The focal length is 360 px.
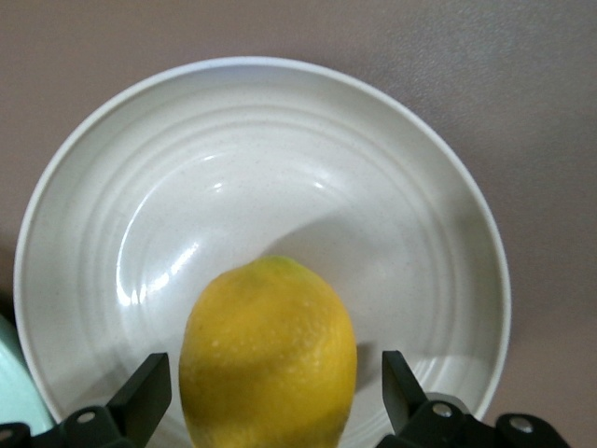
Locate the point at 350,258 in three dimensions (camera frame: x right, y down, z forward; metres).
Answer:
(0.021, 0.014, 0.153)

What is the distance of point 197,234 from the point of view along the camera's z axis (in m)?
0.157

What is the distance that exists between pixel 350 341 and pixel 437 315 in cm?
5.1

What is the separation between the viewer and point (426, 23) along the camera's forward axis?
144 millimetres

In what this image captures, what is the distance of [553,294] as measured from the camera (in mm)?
153

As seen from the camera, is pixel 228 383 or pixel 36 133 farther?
pixel 36 133

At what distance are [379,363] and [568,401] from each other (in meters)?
0.086

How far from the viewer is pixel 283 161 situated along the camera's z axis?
5.82 inches

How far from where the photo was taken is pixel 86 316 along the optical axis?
0.161 meters

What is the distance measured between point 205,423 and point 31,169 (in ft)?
0.468

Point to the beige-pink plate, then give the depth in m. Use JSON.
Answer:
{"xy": [262, 168], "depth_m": 0.149}

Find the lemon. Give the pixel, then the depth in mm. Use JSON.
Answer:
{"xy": [269, 362], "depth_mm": 103}

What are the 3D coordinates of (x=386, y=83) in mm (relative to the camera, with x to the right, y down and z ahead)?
(35, -59, 148)

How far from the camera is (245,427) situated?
0.335 ft

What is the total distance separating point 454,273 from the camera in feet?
0.469

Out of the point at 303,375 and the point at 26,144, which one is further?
the point at 26,144

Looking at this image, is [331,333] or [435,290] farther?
[435,290]

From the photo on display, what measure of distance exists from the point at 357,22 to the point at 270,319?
0.121 meters

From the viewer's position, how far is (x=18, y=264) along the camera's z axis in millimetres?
142
